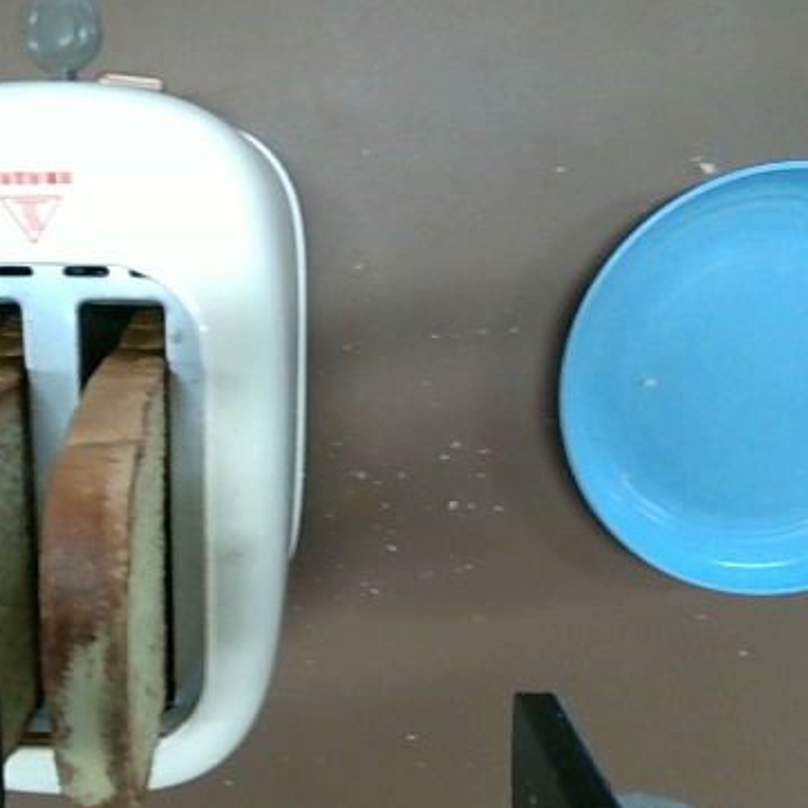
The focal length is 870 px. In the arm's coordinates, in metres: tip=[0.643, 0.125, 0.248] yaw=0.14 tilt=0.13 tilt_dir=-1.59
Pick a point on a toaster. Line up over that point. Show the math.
Toaster: pixel (240, 442)
Where the gripper would land: (287, 512)
Gap right in the picture ≈ -0.012 m
Gap up in the picture ≈ 0.026 m
Picture right, in the arm's axes = (cos(yaw), sin(yaw)) = (cos(0.14), sin(0.14)) = (0.990, 0.140)
Picture up, in the arm's axes = (-sin(yaw), cos(yaw)) = (-0.140, 0.990)
Move = gap right * picture right + gap up * picture up = -0.012 * (0.990, 0.140) + 0.026 * (-0.140, 0.990) = (-0.016, 0.024) m
Goal = tip + move = (0.643, 0.125) + (-0.016, 0.024) = (0.627, 0.149) m
Length of the move = sqrt((-0.016)^2 + 0.024^2) = 0.029 m
Lined up already (within 0.02 m)? 0.029 >= 0.02, so no
